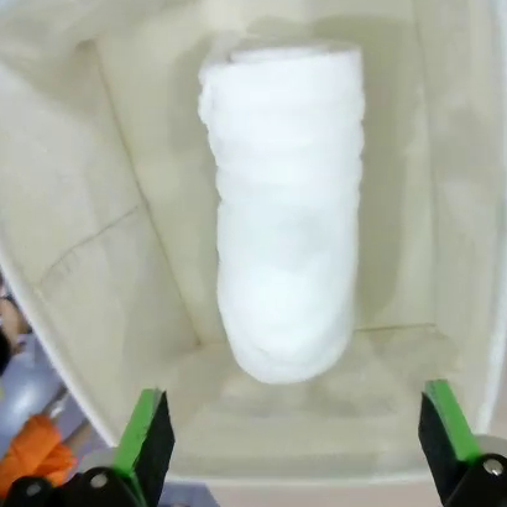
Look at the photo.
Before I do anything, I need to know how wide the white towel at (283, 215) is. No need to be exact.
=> 7 centimeters
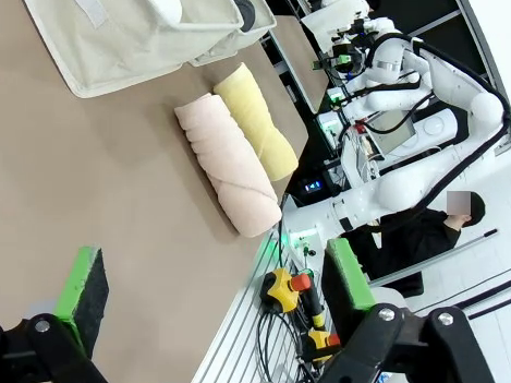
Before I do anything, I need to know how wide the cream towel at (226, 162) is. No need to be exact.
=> 7 centimeters
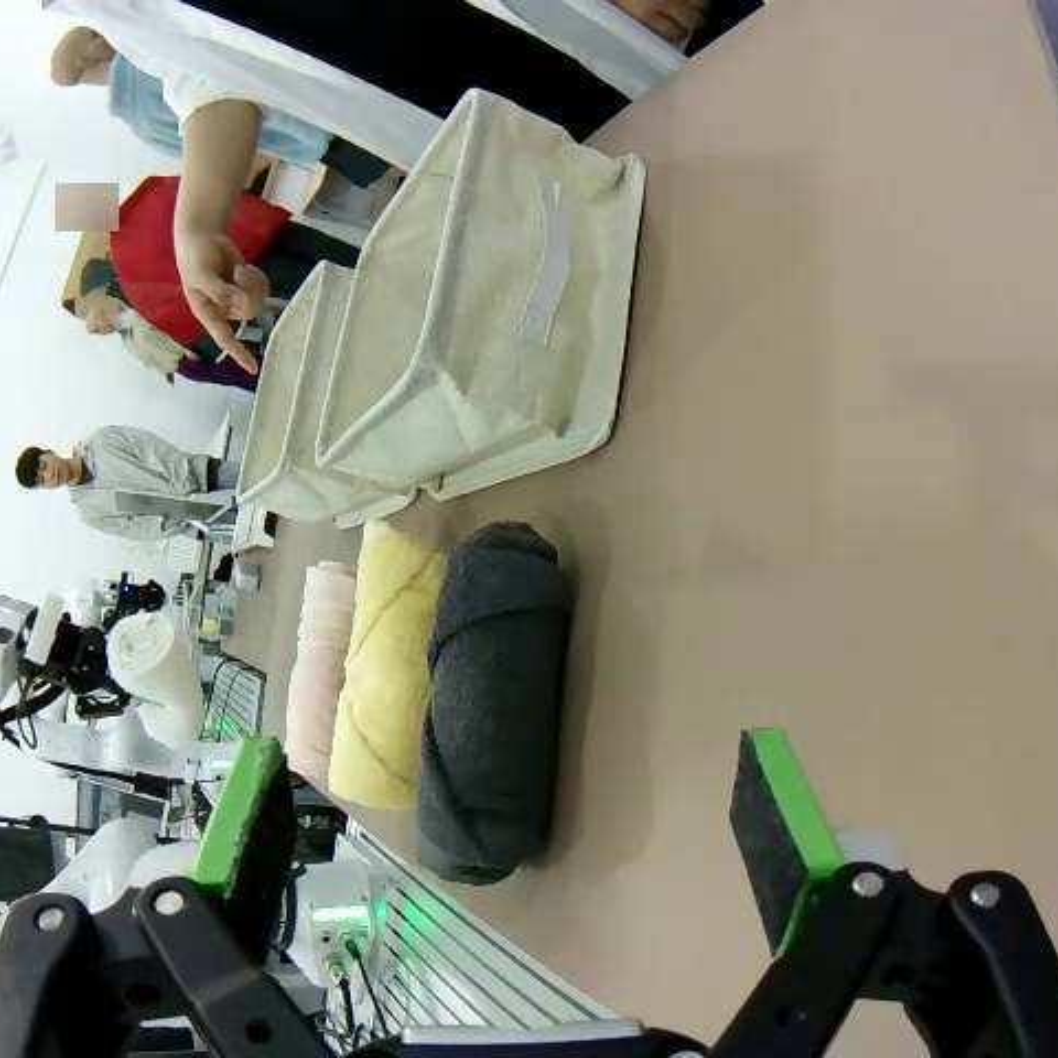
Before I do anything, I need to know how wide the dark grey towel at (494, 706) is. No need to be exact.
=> 8 centimeters
